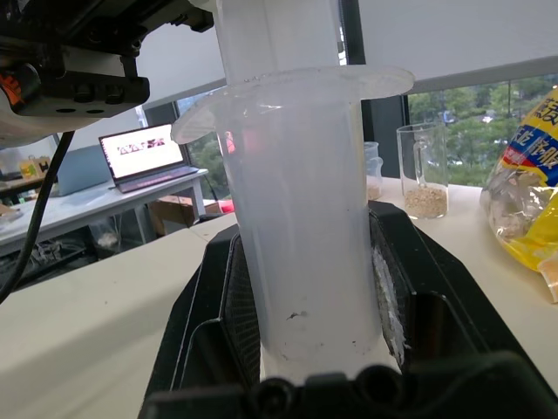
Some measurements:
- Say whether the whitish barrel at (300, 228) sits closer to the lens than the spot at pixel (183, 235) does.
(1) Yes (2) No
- 1
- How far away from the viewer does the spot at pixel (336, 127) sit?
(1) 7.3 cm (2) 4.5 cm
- 1
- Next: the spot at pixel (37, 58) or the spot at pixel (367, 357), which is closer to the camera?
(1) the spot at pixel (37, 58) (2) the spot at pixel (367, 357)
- 2
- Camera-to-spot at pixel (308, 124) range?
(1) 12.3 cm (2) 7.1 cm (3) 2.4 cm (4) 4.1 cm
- 2
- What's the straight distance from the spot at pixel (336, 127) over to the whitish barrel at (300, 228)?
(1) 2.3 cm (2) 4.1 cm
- 1
